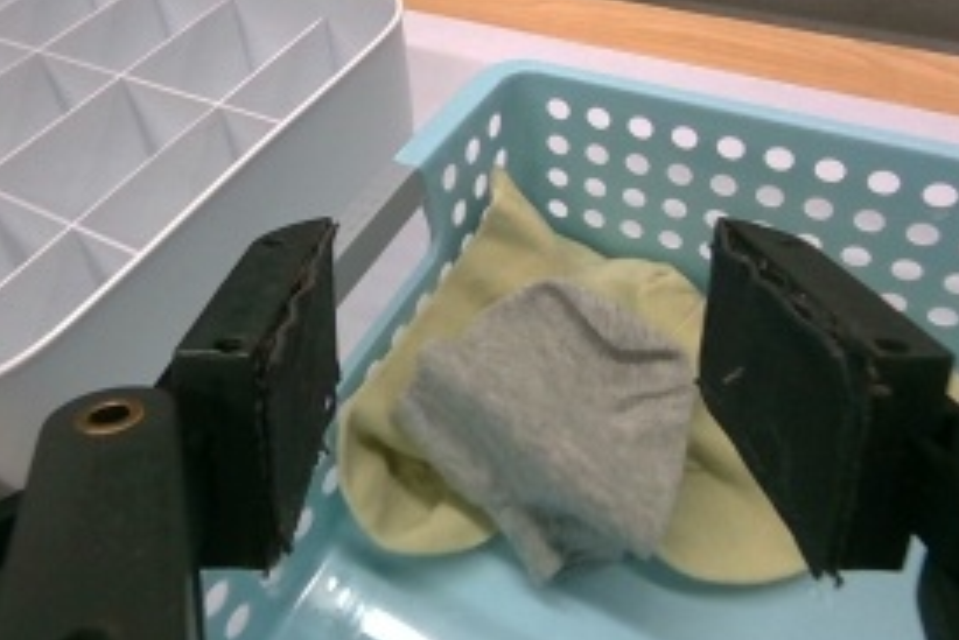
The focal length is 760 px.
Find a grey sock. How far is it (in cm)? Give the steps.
Pixel: (544, 410)
Opposite edges: (478, 323), (663, 523)
Apparent size = √((663 − 478)² + (523 − 323)²) = 272 px
Real size ≈ 8.1 cm
Depth = focal length × real size / apparent size = 760 × 8.1 / 272 = 22.6 cm
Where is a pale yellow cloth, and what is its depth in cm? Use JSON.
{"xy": [729, 543], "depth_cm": 21.4}
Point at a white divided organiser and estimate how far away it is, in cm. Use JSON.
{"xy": [127, 96], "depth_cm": 35.0}
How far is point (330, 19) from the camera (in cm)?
36.1
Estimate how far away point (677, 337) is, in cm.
25.1
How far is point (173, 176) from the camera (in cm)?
30.7
